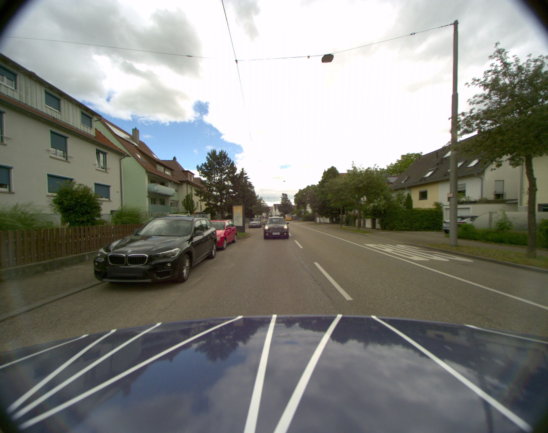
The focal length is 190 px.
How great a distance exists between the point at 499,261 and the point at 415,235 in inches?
396

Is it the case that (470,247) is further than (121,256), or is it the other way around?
(470,247)

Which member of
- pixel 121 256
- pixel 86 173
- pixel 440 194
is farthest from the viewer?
pixel 440 194

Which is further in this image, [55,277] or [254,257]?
[254,257]

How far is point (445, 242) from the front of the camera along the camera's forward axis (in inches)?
463

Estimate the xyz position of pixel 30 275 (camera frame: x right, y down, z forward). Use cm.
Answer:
(-616, 142, 485)

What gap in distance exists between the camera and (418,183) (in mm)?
26520

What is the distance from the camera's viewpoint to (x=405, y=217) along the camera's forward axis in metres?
18.3

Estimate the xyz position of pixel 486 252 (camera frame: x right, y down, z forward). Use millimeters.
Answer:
(9474, 1538, 8634)

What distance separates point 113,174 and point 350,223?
28.3 meters

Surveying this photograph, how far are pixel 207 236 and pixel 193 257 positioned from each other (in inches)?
62.3

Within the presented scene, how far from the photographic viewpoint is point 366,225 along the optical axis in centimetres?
2359

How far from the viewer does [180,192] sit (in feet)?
115

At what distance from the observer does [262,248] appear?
33.7 ft

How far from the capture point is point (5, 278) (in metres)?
4.40

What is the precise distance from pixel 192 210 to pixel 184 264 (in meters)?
32.7

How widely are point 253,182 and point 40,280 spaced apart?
189 ft

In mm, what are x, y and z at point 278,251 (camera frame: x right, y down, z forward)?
(146, 1584, 9407)

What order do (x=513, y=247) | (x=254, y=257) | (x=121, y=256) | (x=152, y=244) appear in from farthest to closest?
(x=513, y=247) → (x=254, y=257) → (x=152, y=244) → (x=121, y=256)

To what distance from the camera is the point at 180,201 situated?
35.0 m

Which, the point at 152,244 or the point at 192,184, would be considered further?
the point at 192,184

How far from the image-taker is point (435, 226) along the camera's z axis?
18432mm

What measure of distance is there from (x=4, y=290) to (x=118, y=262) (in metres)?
2.98
